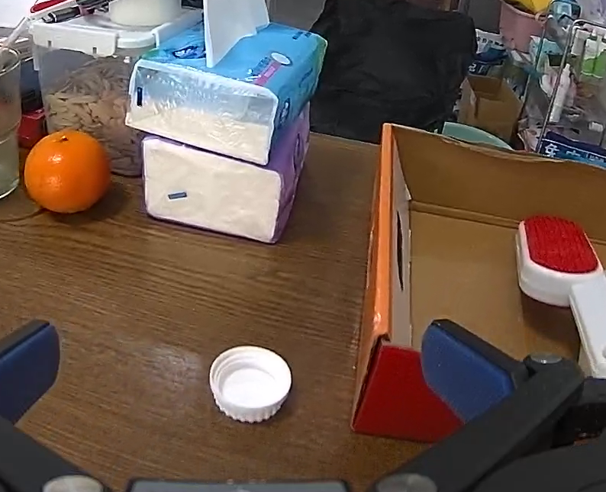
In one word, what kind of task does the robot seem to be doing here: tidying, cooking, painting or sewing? Tidying
Please tell me whether the round orange fruit @ (67, 172) or the white ribbed plastic bottle cap @ (251, 381) is farther from the camera. The round orange fruit, by depth.
Between the spot at pixel (346, 252) and the white ribbed plastic bottle cap @ (251, 381), what's the distance, in centimeters? Roughly is fine. Around 15 centimetres.
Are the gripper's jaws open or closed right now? They are open
Now find how far the spot at pixel (385, 398) is from the round orange fruit @ (67, 172). (in centimeters) Roughly is fine. Roughly 26 centimetres.
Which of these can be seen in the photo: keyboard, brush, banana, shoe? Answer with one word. Brush
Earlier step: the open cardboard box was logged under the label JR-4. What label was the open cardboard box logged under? JR-4
